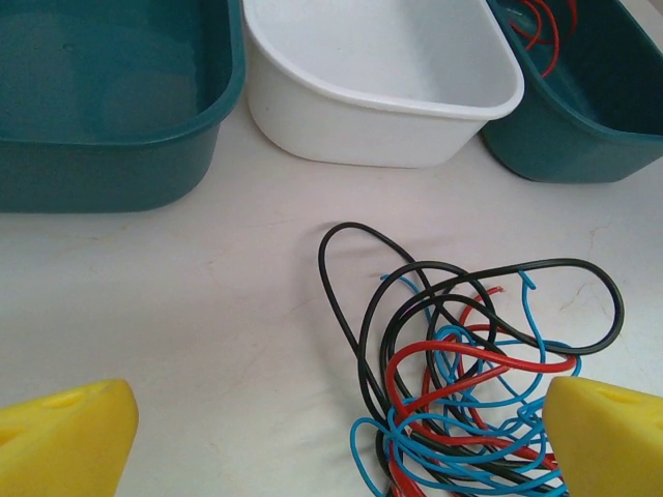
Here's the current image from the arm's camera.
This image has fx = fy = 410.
Is a small rightward camera yaw a good way to centre the dark teal plastic tray at column 118, row 88? Answer: no
Suppose a robot drags the dark teal plastic tray at column 118, row 88 a little to the left. Relative to the image, is that toward the centre or away from the centre? Answer: away from the centre
